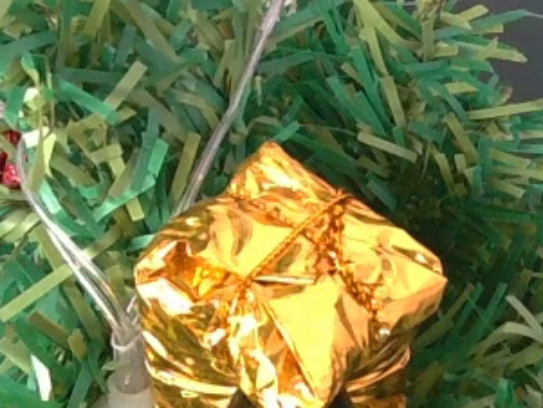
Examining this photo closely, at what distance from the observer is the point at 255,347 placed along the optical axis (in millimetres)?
78

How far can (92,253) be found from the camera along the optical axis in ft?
0.345

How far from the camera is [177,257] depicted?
0.084m

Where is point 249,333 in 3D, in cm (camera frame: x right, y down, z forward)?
(-0.2, 1.4, 7.8)

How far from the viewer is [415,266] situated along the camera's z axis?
0.087 metres

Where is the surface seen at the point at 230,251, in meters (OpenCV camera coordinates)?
(-0.005, 0.006, 0.084)

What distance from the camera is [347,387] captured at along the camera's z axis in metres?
0.086

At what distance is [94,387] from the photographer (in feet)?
0.364

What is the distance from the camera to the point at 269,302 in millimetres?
80

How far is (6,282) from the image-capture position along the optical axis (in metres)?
0.111

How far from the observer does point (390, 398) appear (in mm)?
92
